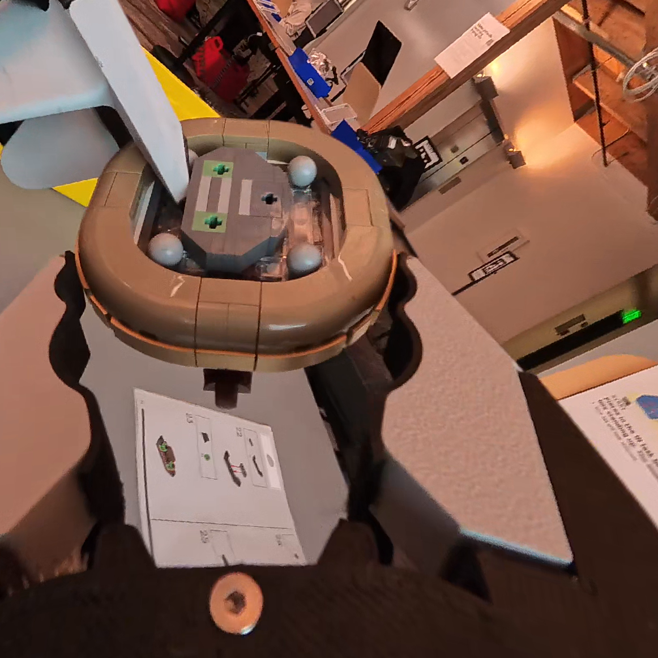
**Between the grey rock block at <235, 212> and point <285, 82>, which is at greater depth?**
point <285, 82>

**Distance of the tan pot at <228, 311> from the lens? Round it. Write numbers in words.**
eleven centimetres

**So how far is the tan pot at <228, 311> from the grey rock block at <235, 212>? Round it. Write numbers in words.**
three centimetres

**For point <656, 156> and point <205, 8>, which is farther from the camera?**
point <656, 156>

